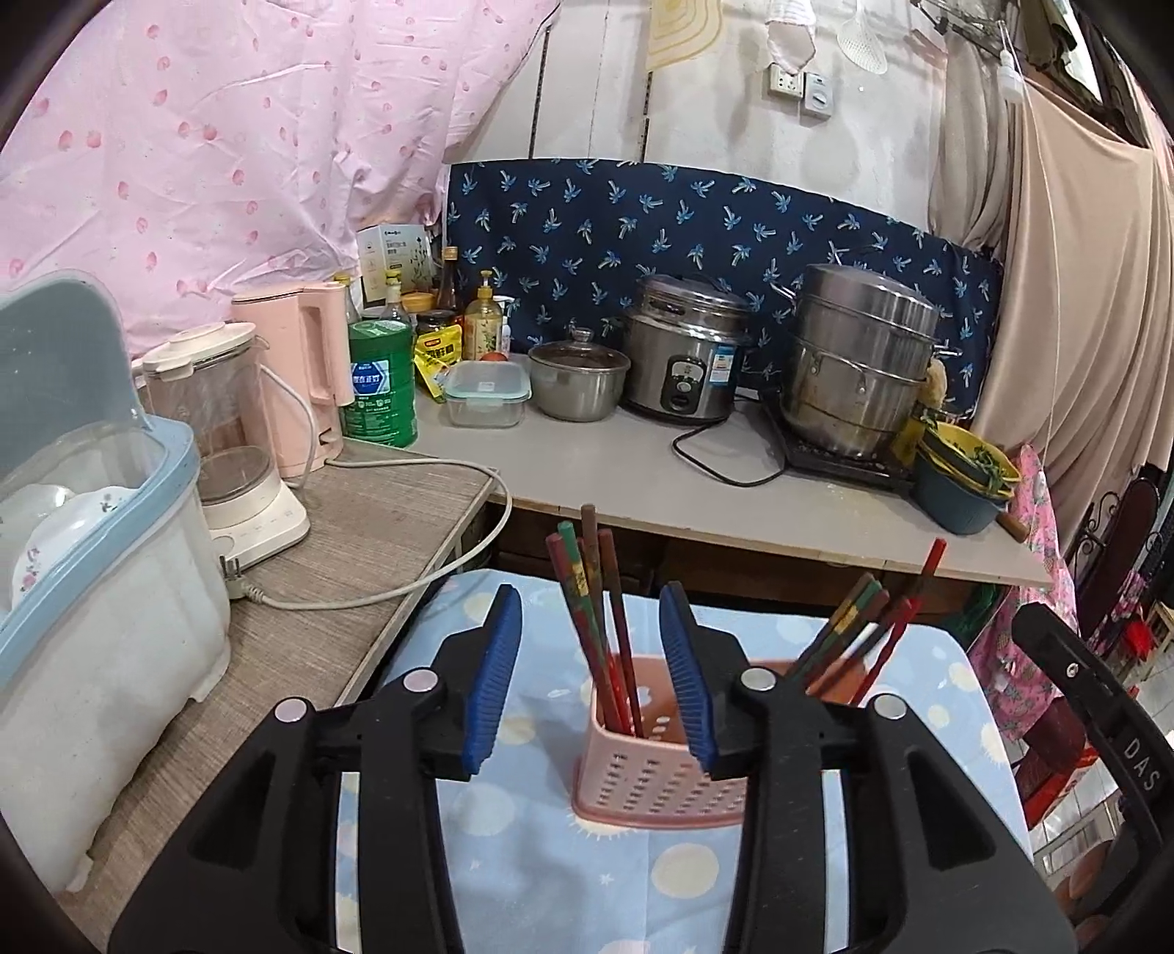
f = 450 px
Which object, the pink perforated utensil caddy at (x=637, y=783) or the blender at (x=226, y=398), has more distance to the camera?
blender

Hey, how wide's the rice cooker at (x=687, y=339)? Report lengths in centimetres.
22.3

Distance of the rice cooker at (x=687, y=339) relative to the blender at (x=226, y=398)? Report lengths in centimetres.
69.7

